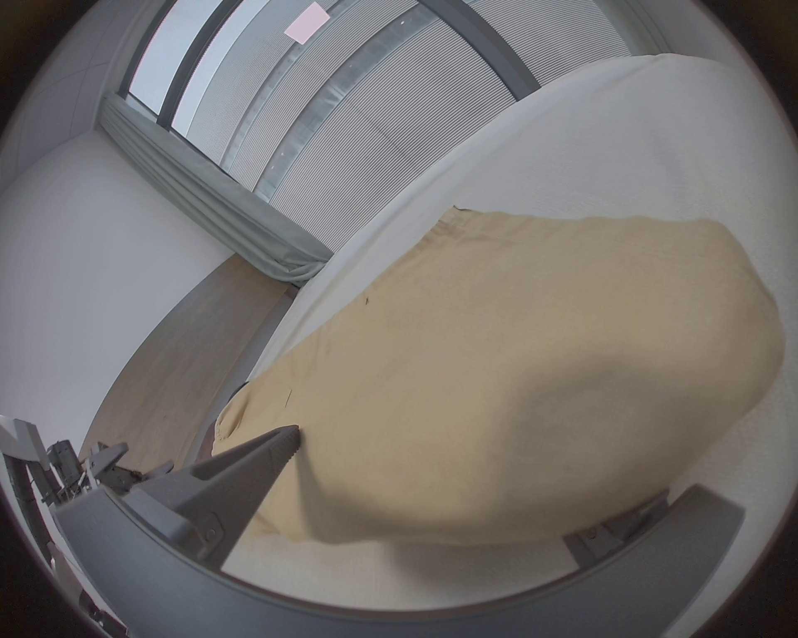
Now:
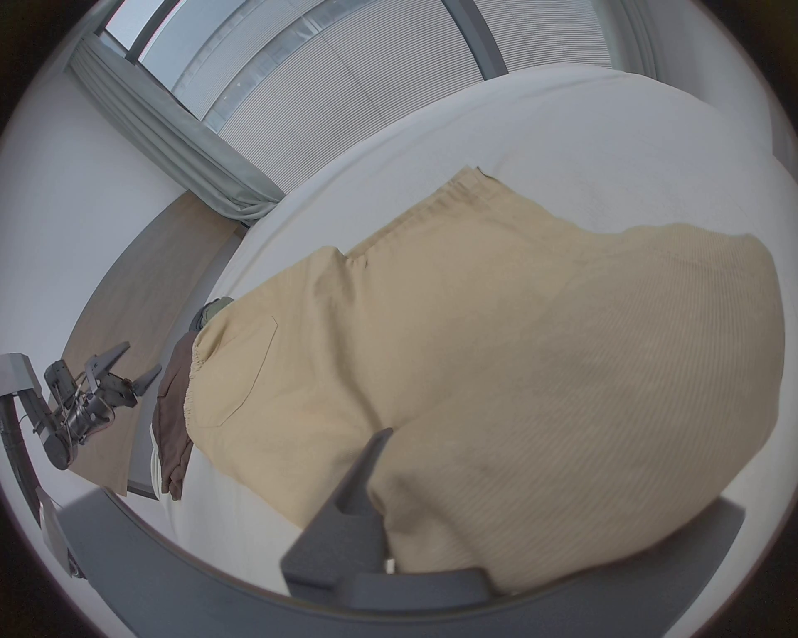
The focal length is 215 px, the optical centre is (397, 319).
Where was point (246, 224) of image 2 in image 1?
[296, 285]
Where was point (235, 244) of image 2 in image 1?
[285, 307]
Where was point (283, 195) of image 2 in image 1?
[331, 254]
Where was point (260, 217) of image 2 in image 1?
[309, 277]
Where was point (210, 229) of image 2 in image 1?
[260, 292]
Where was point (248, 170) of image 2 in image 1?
[293, 231]
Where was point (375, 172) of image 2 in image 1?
[436, 211]
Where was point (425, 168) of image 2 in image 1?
[530, 187]
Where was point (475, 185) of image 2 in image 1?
moved
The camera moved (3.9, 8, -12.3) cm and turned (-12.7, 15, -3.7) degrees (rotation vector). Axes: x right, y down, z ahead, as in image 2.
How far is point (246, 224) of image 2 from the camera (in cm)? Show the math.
Match in image 1: (296, 285)
Lens distortion: too large to triangulate
Depth by eye ≈ 109.1 cm
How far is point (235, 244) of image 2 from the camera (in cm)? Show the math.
Match in image 1: (285, 307)
Lens distortion: too large to triangulate
Depth by eye ≈ 101.7 cm
